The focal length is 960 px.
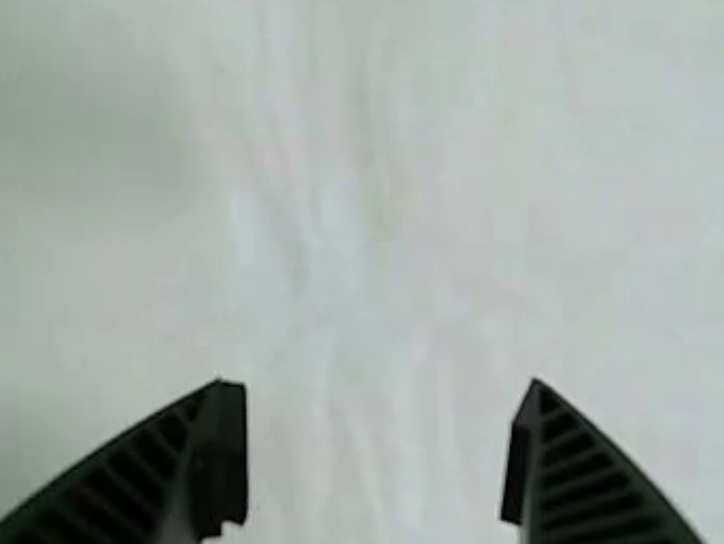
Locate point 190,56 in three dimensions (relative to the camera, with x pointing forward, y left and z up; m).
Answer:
(0.176, 0.032, 0.040)

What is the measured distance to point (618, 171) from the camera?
18.5 centimetres

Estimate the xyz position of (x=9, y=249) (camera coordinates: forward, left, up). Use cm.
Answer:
(18.6, 7.0, 0.4)

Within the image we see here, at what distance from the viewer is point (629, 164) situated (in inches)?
7.29

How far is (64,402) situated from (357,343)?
0.206 feet

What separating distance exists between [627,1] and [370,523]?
116 mm

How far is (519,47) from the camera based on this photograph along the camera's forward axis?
17.8 cm

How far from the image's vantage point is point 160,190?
7.23 inches

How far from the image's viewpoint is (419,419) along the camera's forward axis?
0.656ft

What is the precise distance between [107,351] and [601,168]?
4.10 inches

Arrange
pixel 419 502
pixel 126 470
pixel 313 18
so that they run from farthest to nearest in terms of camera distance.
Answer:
pixel 419 502 → pixel 313 18 → pixel 126 470

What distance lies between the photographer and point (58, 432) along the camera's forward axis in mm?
199

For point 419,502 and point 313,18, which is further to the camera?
point 419,502

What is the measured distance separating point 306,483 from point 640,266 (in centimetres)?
8.1

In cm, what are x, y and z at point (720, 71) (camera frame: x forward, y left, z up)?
(18.1, -6.5, 3.6)

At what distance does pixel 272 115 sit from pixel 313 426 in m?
0.065

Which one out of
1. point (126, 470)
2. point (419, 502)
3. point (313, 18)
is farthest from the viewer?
point (419, 502)

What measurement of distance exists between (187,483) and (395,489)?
99 millimetres

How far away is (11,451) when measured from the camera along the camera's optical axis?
20.0 cm

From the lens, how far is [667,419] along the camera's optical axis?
7.92 inches

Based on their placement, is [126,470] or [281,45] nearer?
[126,470]

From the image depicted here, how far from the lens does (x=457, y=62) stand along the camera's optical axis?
7.03 inches
